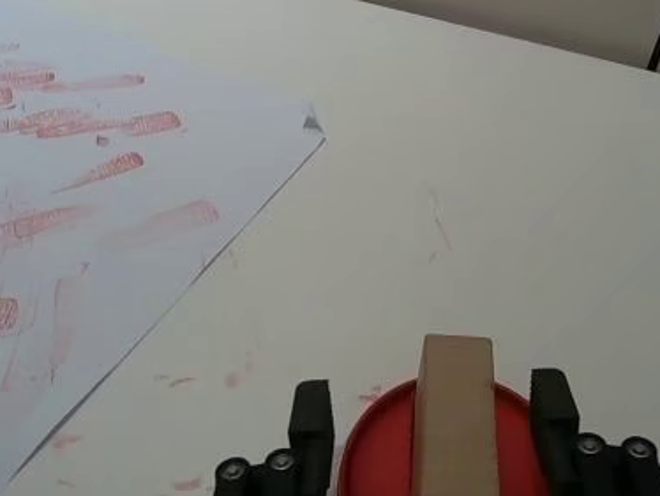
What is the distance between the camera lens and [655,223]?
26.6 centimetres

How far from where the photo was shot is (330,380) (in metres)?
0.223

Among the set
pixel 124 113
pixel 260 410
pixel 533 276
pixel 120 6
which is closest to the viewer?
pixel 260 410

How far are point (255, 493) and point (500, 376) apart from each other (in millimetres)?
103

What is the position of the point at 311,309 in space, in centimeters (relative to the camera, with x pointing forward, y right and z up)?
(24.0, -0.6, -2.1)

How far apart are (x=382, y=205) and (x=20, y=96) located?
16.2 centimetres

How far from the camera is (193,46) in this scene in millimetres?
334

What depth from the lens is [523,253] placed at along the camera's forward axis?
0.841 ft

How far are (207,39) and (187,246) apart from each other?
0.128m

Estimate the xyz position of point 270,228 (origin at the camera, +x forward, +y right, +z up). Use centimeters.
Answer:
(26.3, -2.1, 0.7)

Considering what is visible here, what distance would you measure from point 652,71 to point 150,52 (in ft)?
0.804

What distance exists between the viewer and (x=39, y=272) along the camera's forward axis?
24.9 centimetres

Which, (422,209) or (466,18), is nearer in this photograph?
(422,209)

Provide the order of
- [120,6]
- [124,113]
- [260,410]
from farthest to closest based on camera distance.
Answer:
[120,6], [124,113], [260,410]

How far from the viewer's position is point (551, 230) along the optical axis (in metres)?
0.264

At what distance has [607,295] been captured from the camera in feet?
0.800

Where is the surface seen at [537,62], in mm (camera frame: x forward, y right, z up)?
(336, 104, 93)

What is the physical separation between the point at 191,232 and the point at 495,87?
6.21 inches

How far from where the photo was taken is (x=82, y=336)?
0.765ft

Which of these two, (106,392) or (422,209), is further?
(422,209)

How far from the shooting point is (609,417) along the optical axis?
0.701ft

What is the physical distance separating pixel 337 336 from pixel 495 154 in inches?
4.45

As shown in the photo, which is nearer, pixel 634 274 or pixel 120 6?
pixel 634 274
